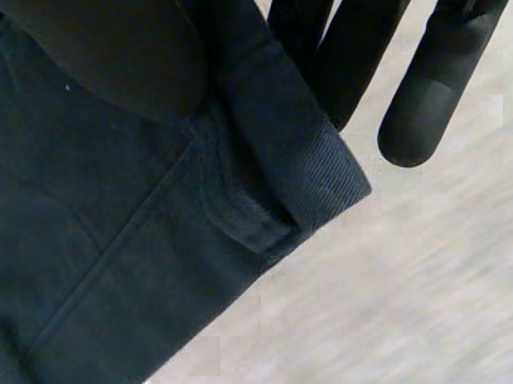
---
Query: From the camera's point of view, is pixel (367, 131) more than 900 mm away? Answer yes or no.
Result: No.
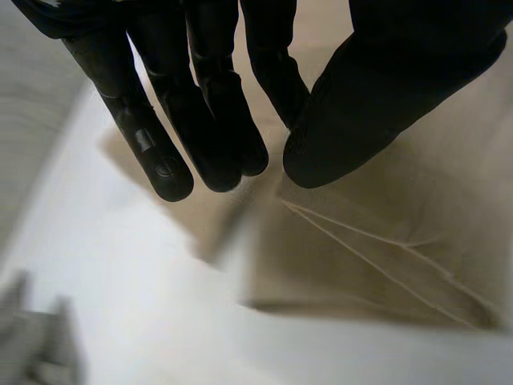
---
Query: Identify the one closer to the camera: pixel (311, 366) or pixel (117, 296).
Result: That would be pixel (311, 366).
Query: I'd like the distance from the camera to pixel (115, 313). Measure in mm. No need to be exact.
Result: About 343 mm.
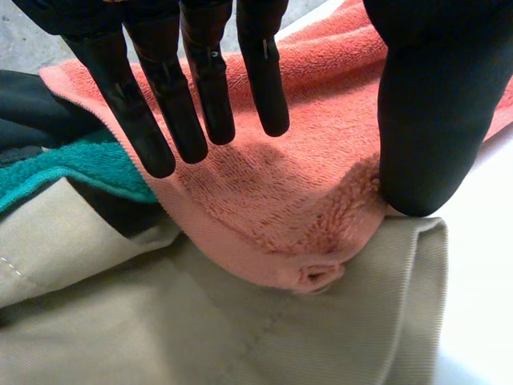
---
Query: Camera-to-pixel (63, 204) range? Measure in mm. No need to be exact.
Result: It's 118 mm away.
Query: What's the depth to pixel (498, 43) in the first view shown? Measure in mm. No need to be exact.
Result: The depth is 541 mm.
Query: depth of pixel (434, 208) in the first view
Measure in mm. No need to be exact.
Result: The camera is 533 mm from pixel (434, 208) in the first view.
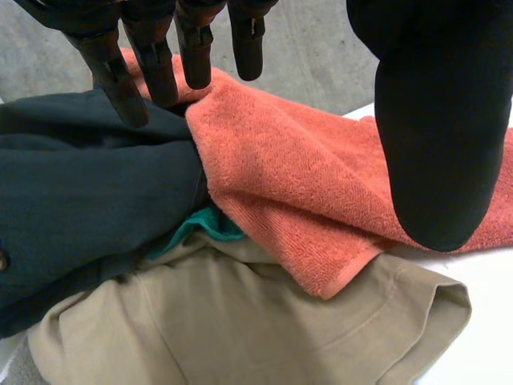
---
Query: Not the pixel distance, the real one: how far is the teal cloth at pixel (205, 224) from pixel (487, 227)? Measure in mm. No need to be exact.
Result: My estimate is 228 mm.
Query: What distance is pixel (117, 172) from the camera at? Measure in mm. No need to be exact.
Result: Approximately 221 mm.
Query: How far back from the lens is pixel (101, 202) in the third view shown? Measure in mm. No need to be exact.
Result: About 141 mm from the camera.
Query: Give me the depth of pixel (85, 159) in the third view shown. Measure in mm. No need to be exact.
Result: It's about 147 mm away.
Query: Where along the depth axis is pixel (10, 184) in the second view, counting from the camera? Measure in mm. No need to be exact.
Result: 631 mm.
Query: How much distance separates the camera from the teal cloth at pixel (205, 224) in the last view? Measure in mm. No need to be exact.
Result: The camera is 244 mm from the teal cloth at pixel (205, 224) in the last view.
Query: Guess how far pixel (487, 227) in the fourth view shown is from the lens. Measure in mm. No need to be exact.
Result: It's about 255 mm away.
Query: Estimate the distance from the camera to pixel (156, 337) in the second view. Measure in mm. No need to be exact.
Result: 297 mm from the camera.
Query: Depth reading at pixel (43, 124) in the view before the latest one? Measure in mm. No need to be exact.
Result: 202 mm or so.
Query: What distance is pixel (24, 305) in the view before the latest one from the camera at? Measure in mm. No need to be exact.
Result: Estimated at 122 mm.
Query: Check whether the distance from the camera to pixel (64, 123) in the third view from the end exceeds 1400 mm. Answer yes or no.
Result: No.
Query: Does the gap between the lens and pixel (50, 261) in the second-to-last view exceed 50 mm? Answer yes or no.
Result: Yes.
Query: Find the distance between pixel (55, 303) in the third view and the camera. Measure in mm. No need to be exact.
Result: Estimated at 124 mm.
